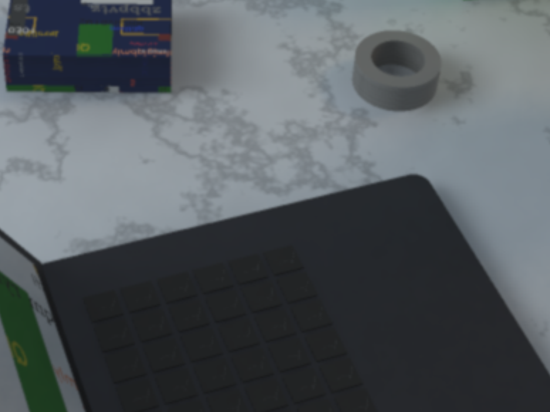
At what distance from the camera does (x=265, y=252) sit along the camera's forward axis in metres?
0.725

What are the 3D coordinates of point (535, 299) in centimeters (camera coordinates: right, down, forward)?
(13.4, 4.8, 73.1)

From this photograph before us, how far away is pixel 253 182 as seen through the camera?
77.7 centimetres

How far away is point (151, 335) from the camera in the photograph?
68.4 cm

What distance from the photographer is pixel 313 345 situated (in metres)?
0.686

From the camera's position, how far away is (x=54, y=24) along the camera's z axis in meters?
0.813

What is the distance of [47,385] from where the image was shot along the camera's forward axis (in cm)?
61.9

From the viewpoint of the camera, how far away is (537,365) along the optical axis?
68.6 centimetres

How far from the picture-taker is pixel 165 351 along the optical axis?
67.9cm

